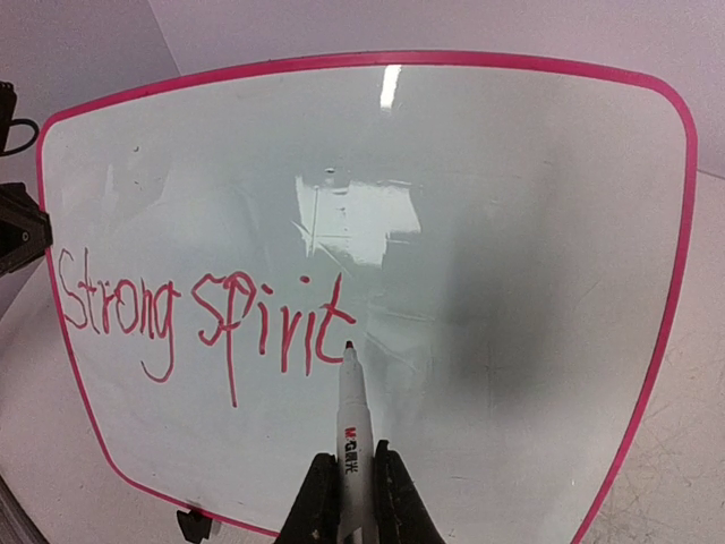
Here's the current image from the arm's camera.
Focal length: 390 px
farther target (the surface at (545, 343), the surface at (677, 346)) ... the surface at (677, 346)
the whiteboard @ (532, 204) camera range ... 14.2 centimeters
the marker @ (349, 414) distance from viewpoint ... 10.1 centimeters
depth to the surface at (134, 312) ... 20.4 centimeters
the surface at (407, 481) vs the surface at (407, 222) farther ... the surface at (407, 222)
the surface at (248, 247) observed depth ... 17.5 centimeters
